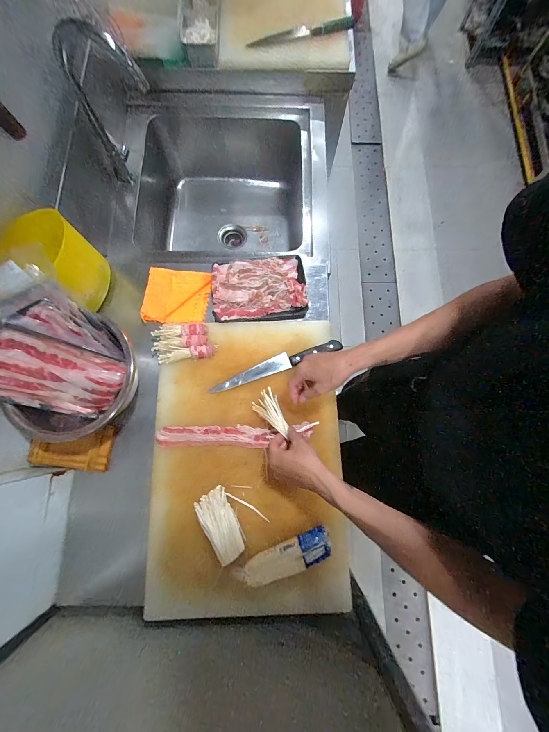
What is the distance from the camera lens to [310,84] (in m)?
0.856

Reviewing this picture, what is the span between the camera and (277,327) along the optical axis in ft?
2.093

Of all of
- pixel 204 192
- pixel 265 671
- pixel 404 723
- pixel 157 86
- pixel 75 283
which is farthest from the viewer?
pixel 204 192

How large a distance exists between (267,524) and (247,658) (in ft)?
0.644

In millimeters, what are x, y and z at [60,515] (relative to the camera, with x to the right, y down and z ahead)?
(-429, 299, 552)

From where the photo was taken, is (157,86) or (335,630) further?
(157,86)

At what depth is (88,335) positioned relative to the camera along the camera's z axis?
0.535m

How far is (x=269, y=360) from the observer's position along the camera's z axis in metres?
0.617

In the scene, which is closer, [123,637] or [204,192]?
[123,637]

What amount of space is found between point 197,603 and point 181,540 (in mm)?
110

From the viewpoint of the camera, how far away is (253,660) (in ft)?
1.504

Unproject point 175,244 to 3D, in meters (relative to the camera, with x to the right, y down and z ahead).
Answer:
(-0.389, -0.480, 1.089)

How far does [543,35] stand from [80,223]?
8.912ft

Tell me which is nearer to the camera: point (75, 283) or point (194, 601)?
point (194, 601)

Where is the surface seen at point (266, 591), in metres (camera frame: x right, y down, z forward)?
(-0.015, 0.437, 0.535)

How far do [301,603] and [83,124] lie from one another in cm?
119.2

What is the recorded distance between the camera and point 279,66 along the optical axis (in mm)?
835

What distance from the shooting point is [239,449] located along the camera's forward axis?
22.96 inches

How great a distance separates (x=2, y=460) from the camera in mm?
527

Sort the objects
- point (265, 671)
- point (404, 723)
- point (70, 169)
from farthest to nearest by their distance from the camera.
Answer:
point (70, 169)
point (265, 671)
point (404, 723)

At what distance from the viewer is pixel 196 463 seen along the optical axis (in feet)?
1.905

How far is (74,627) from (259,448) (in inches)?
18.08

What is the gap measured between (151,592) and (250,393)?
0.408 meters
